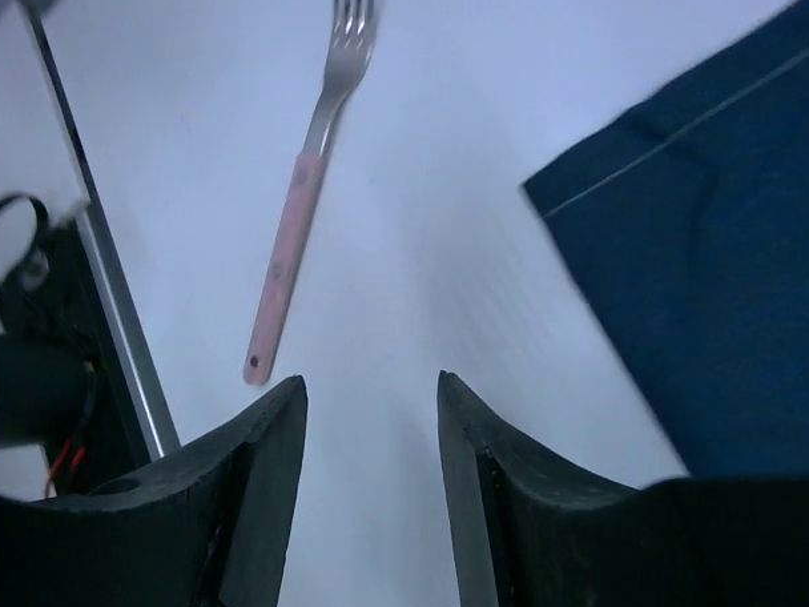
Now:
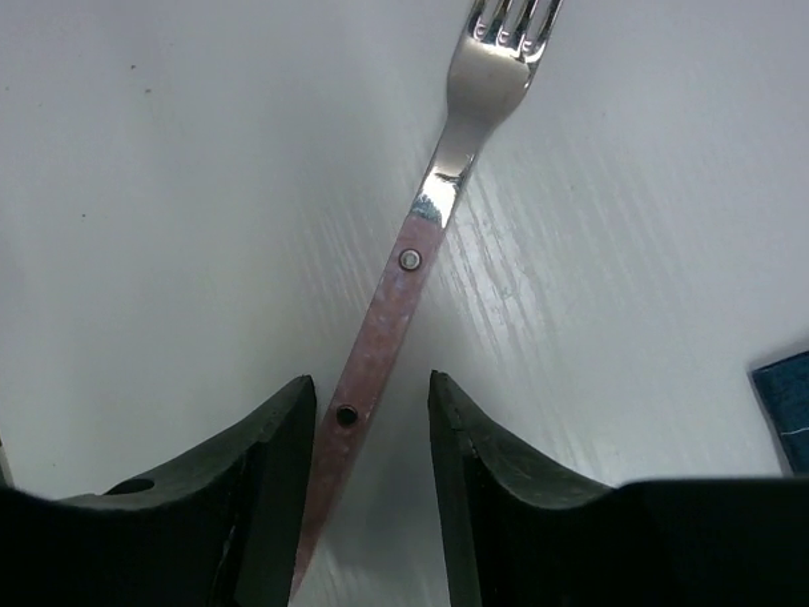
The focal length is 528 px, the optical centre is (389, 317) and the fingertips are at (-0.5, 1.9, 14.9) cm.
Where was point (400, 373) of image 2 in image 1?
[299, 288]
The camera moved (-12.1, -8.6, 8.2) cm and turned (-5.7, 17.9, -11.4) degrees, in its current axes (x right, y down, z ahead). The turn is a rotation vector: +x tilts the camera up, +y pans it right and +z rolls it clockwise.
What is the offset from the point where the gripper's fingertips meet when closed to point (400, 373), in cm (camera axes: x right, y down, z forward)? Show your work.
Match in image 1: (299, 288)
Lens distortion: small
With the camera's turn undone = (299, 288) rotated by (5.7, -17.9, 11.4) degrees = (126, 191)
Shift in x = 126 − 400 = -274 px
Pixels from centre = 126 − 389 = -263 px
Depth = (focal length × move right − pixels from centre × move ahead) / shift = (528 × (-12.1) − (-263) × 8.2) / (-274) = (-6388.8 − (-2156.6)) / (-274) = -4232.2 / (-274) = 15.4 cm
Right of the camera = (x − centre x) × depth / focal length = (400 − 389) × 15.4 / 528 = 0.3 cm
Down from the camera = (y − centre y) × depth / focal length = (373 − 317) × 15.4 / 528 = 1.6 cm
From the fingertips = (right, down, depth) − fingertips = (0.3, 1.6, 15.4) − (-0.5, 1.9, 14.9) = (0.8, -0.3, 0.5) cm
Between the fingers? maybe
